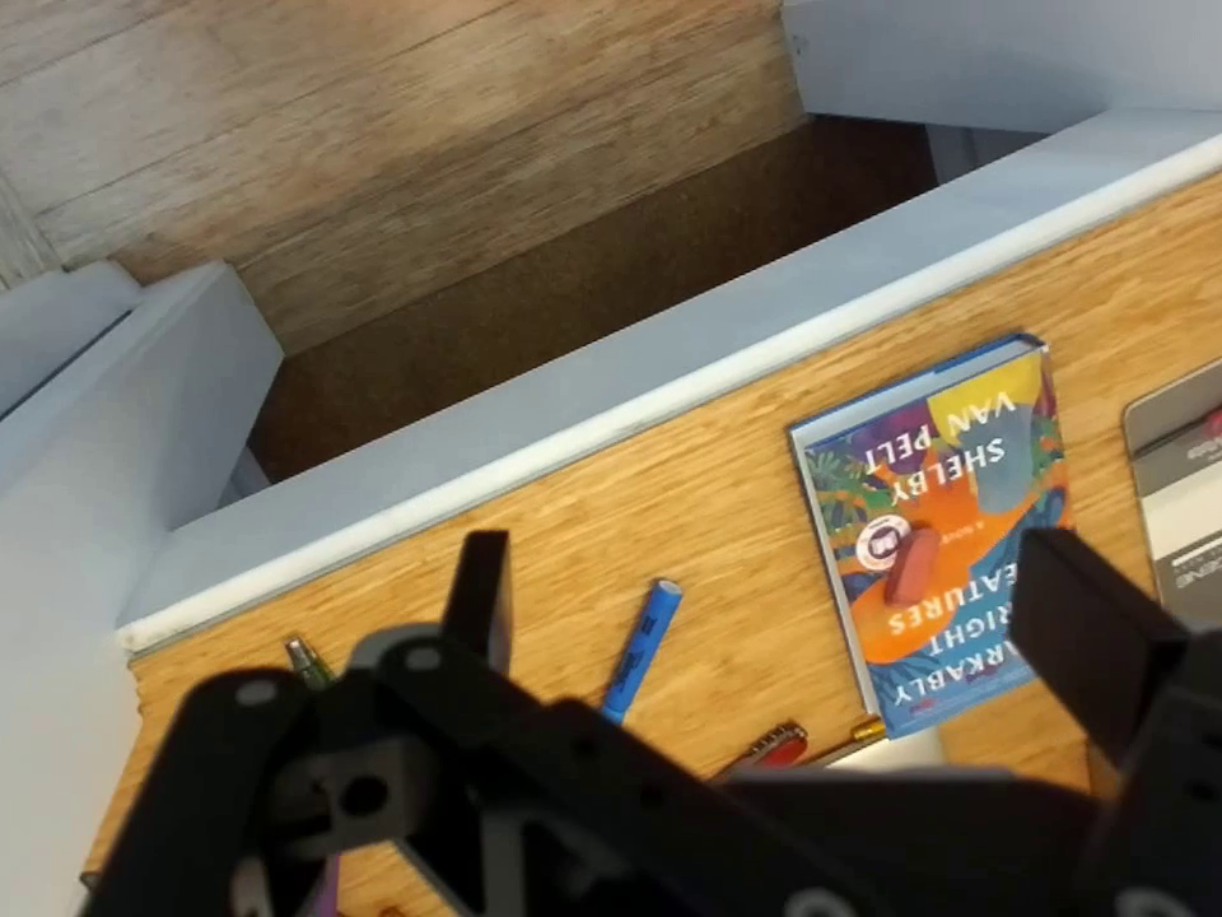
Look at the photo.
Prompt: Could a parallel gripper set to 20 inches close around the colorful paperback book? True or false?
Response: true

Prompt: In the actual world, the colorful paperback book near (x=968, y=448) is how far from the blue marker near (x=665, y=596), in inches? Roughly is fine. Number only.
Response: 8

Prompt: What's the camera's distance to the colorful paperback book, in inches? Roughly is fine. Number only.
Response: 22

